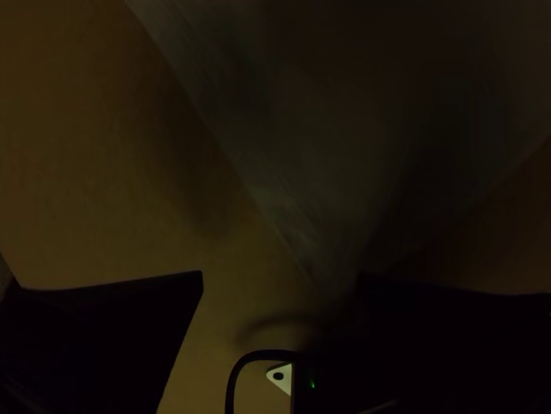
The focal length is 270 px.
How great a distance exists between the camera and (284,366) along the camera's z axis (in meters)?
0.148

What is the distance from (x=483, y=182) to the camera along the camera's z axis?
10.8cm

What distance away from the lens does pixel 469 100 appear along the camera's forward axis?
0.096 m

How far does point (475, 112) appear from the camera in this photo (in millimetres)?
97

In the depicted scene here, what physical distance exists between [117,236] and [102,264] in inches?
1.14

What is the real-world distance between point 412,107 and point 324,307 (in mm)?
112

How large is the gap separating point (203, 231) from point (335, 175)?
6.8 cm

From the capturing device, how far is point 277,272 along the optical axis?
5.18 inches

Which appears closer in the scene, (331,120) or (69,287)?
(331,120)

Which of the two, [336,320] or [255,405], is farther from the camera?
[255,405]

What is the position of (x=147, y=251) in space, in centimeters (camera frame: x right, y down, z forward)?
(-7.1, 2.4, 13.4)

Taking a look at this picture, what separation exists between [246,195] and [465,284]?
14.1 centimetres

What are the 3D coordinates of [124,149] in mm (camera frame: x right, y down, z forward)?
(-77, -29, 117)

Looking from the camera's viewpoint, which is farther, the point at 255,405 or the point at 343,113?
the point at 255,405

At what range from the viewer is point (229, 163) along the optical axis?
116mm

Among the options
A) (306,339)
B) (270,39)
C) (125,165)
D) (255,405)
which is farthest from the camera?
(255,405)

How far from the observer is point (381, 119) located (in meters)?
0.105

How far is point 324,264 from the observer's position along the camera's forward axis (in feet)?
0.420

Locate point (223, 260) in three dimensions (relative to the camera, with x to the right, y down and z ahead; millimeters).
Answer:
(-27, 27, 132)

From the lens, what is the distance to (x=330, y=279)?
0.429ft

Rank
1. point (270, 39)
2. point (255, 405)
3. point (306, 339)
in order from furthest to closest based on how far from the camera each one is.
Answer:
point (255, 405) → point (306, 339) → point (270, 39)

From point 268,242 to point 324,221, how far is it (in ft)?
0.092

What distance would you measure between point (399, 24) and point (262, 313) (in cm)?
16.5
